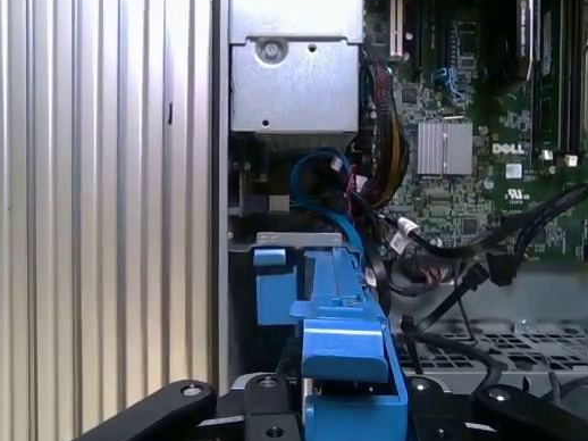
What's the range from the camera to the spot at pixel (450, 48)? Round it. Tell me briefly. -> About 14 inches from the camera.
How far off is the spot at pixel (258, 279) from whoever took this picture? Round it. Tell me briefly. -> Around 9 inches.
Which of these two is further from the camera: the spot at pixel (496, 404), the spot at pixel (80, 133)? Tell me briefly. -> It's the spot at pixel (80, 133).
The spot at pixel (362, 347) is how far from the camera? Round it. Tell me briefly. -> Depth: 4 inches.
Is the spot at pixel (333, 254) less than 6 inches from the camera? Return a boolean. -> false
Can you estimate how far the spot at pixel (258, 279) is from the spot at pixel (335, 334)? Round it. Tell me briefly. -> Roughly 5 inches in a straight line.
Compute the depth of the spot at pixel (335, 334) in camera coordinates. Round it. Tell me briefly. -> 5 inches.
